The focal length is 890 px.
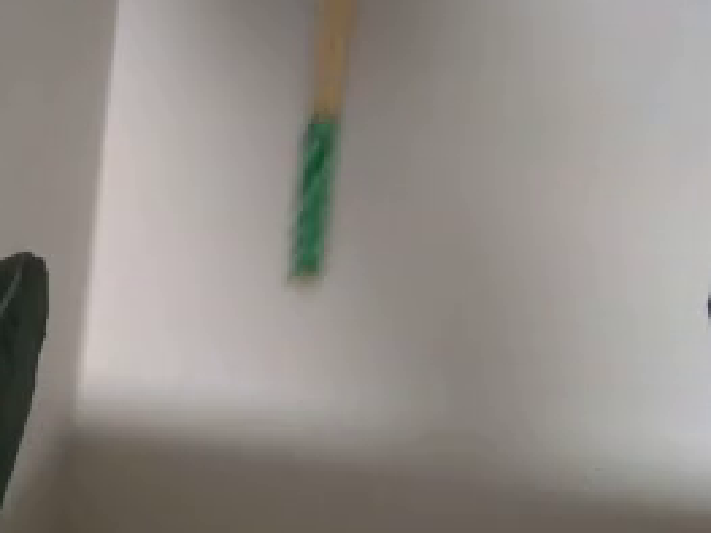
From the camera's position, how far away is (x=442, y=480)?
1.290 ft

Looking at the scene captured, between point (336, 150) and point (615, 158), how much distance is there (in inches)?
4.89

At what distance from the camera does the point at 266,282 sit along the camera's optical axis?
401mm

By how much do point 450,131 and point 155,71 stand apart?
0.14 metres

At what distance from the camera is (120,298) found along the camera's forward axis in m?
0.40

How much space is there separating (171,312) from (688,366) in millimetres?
232

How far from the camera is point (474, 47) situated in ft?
1.33

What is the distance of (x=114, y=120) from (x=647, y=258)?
246 mm

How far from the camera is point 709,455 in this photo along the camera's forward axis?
0.39 metres

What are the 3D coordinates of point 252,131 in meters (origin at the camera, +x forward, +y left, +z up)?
(0.402, 0.047, 0.061)

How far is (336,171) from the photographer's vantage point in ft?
1.32

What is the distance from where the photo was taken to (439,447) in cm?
39.4

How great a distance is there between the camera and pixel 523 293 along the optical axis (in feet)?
1.31

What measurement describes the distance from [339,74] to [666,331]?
186mm

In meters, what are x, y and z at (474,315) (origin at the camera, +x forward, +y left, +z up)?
(0.399, -0.053, -0.022)

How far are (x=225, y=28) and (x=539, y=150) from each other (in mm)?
151

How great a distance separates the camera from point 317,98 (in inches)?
15.78

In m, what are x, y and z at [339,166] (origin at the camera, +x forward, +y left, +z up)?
(0.402, 0.007, 0.045)
